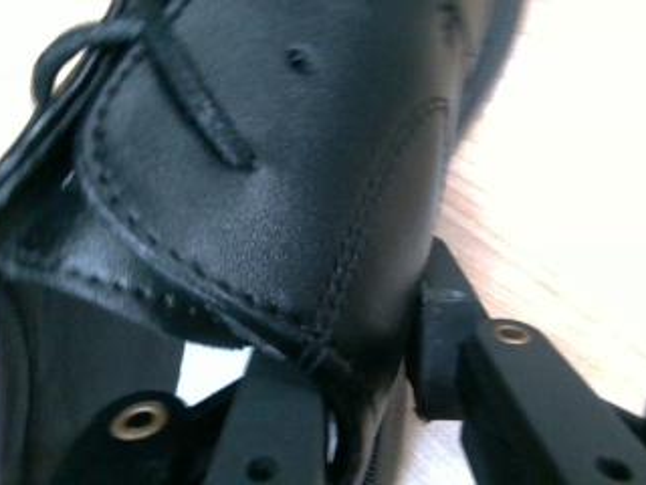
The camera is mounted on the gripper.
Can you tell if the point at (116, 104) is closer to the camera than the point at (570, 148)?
Yes.
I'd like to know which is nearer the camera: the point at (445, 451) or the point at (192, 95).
That's the point at (192, 95).
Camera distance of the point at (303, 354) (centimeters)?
Depth: 6.6 centimeters.
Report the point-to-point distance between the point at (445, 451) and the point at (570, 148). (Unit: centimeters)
~10.0 centimeters
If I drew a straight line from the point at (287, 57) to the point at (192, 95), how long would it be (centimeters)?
Roughly 1.8 centimeters.
